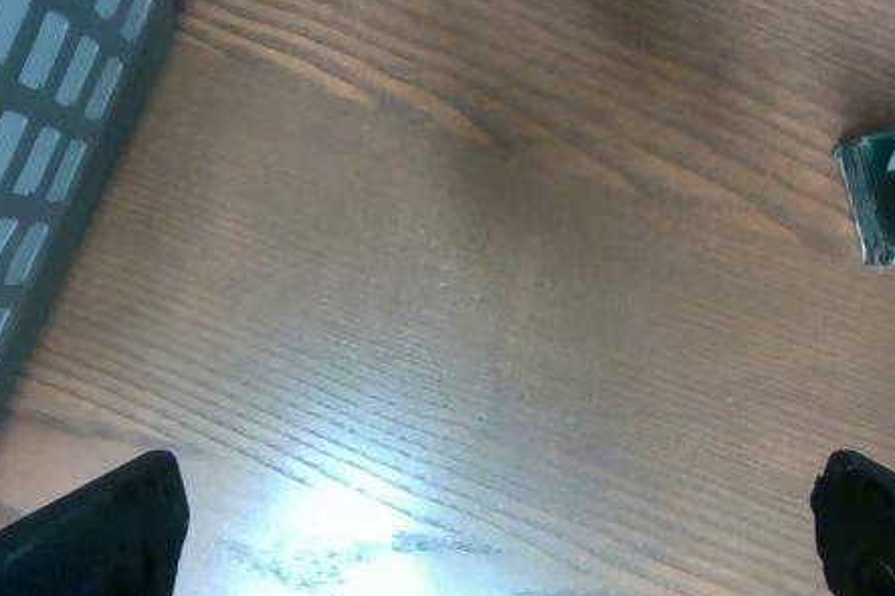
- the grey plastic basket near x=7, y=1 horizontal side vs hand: left
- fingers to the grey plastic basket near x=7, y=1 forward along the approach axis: 138 millimetres
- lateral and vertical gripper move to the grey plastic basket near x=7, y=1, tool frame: left by 145 millimetres; up by 56 millimetres
